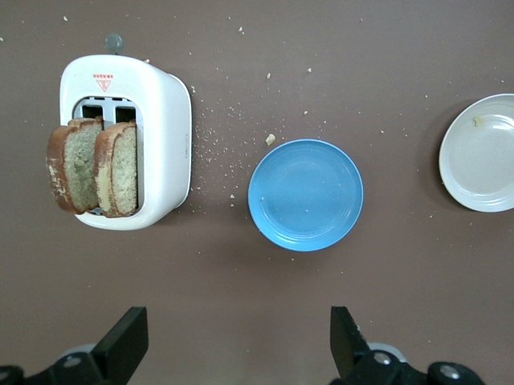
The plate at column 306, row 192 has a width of 196 mm.
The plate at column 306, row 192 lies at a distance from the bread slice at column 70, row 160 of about 362 mm.
